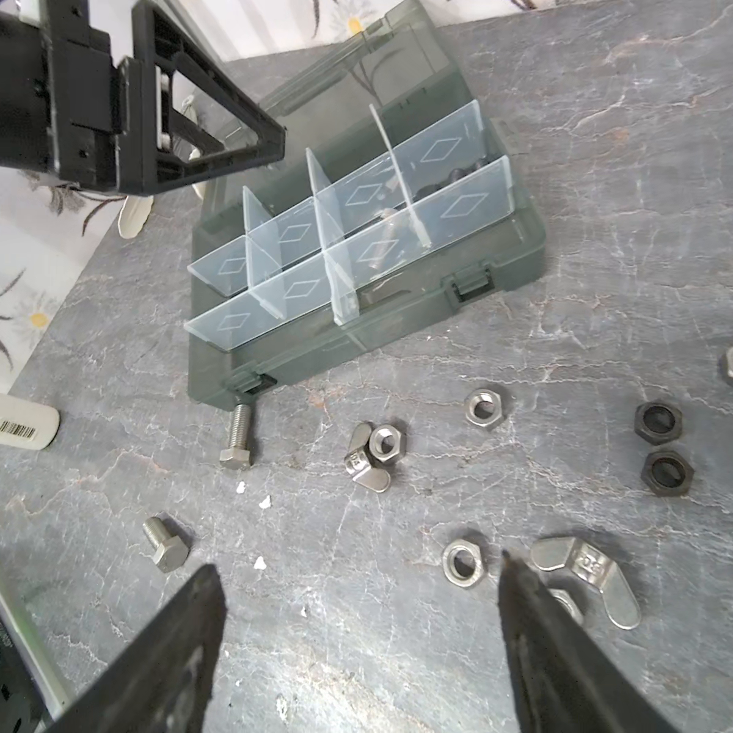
Q1. To keep away from the silver screw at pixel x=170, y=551, should the gripper head left or head right?
A) right
B) left
A1. A)

Q2. Is the gripper's fingertip position past the silver screw after moving 3 in forward?
A) Yes
B) No
A2. B)

